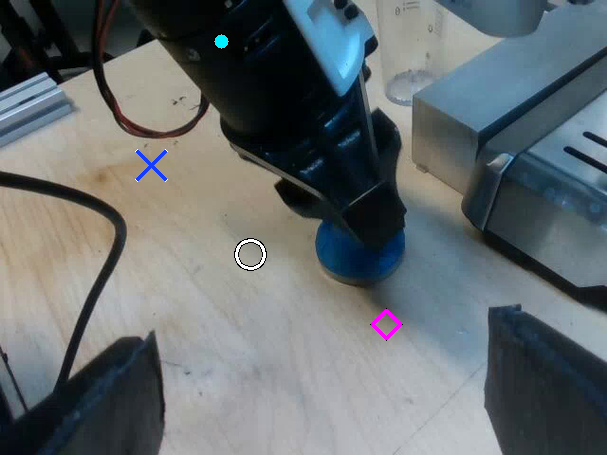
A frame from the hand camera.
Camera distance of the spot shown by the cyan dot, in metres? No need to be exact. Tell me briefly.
Depth: 0.19 meters.
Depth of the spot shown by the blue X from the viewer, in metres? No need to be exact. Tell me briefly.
Approximately 0.41 meters.
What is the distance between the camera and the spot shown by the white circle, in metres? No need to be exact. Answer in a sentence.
It's about 0.34 meters away.
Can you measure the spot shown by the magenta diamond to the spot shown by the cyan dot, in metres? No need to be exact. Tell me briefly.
Roughly 0.17 meters in a straight line.
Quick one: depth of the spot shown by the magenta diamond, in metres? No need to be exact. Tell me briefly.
Depth: 0.30 meters.
